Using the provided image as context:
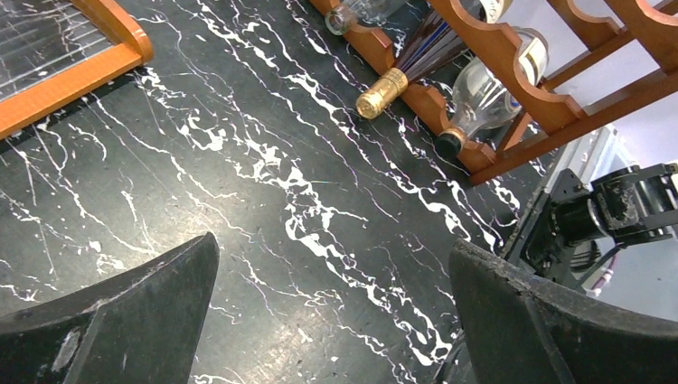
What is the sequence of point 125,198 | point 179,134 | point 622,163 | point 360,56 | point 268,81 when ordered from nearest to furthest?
point 125,198 → point 179,134 → point 268,81 → point 360,56 → point 622,163

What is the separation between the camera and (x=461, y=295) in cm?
13.5

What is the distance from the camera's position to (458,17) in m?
0.385

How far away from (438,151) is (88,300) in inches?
15.96

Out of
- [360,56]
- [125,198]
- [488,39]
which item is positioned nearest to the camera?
[125,198]

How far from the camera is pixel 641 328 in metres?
0.064

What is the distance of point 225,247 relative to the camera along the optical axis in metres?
0.338

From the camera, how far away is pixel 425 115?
0.484 meters

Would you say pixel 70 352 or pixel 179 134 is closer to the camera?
pixel 70 352

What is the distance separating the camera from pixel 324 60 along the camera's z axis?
461 millimetres

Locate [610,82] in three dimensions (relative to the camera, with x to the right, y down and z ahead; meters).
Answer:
(0.448, -0.180, 0.643)

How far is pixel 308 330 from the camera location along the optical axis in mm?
345

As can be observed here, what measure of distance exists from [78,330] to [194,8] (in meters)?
0.412

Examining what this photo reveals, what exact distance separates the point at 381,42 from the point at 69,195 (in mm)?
349

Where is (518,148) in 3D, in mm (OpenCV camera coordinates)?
(203, -49, 443)

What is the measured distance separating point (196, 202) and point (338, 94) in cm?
20.7

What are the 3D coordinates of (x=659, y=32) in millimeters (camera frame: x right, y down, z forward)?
(249, -124, 303)

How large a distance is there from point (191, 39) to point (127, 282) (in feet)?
1.172

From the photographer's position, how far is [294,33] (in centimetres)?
45.4

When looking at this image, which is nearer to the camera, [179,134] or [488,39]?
[179,134]

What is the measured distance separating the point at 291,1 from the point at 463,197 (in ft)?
1.037

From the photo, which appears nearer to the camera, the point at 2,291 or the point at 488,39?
the point at 2,291

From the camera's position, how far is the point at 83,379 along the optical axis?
0.232ft
